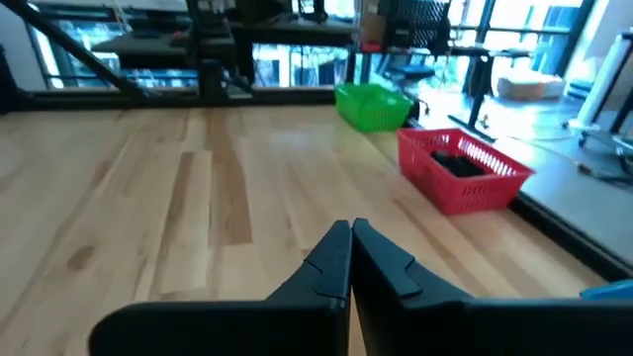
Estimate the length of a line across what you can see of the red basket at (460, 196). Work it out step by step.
True size ≈ 15.8 cm
Edge pixels: (399, 140), (508, 203)
Size in pixels = √((508 - 399)² + (203 - 140)²) = 126 px
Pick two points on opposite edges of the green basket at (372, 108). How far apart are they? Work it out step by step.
True size ≈ 15.2 cm
Edge pixels: (336, 107), (409, 107)
Size in pixels = 409 - 336 = 73 px
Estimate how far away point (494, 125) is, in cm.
332.1
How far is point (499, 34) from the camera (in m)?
3.994
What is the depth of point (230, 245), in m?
0.314
